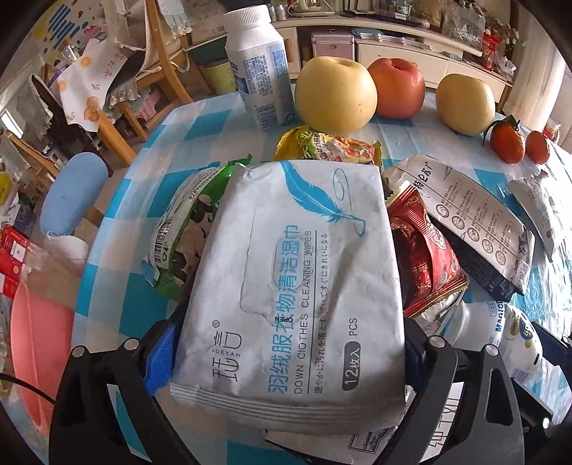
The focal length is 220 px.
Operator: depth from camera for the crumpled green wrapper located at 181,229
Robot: roughly 14.0 centimeters
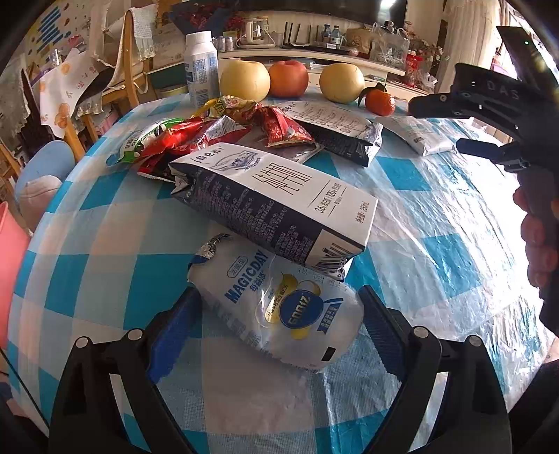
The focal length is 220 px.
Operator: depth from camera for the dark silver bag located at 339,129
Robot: roughly 19.9 centimeters
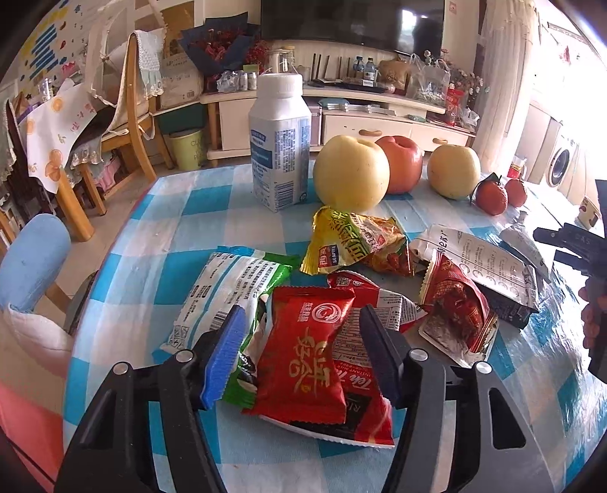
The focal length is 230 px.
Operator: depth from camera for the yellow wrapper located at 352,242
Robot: roughly 16.5 centimeters
